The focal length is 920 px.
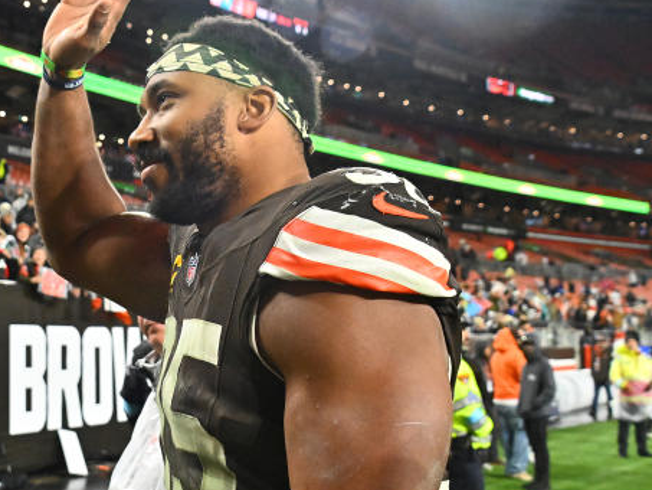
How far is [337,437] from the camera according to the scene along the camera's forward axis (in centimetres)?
123

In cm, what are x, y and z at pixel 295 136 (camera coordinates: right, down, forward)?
(-6, -21, 183)

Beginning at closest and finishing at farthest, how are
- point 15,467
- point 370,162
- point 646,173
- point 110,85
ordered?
point 15,467, point 110,85, point 370,162, point 646,173

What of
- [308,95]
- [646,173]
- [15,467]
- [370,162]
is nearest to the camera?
[308,95]

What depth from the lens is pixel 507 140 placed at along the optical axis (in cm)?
5792

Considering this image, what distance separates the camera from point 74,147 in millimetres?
2067

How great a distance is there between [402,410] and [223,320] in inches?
12.7

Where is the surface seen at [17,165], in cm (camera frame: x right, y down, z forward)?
(-935, -243, 2734)

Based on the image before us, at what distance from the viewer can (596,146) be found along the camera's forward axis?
199ft

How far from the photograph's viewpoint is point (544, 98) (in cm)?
5713

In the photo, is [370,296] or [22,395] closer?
[370,296]

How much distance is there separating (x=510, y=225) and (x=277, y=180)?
51.0m

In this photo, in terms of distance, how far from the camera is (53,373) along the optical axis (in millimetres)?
10818

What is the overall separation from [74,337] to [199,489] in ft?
33.1

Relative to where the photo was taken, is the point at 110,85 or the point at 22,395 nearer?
the point at 22,395

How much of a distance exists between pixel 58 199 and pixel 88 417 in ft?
31.9

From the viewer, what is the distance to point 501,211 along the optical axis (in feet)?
179

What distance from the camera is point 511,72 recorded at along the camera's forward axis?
2238 inches

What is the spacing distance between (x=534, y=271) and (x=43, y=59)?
41954 mm

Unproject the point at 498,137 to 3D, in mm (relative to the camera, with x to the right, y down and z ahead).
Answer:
(10428, -6506, 57340)

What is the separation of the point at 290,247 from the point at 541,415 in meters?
10.3

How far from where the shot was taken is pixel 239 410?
1367 millimetres

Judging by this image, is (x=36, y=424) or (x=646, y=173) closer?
(x=36, y=424)
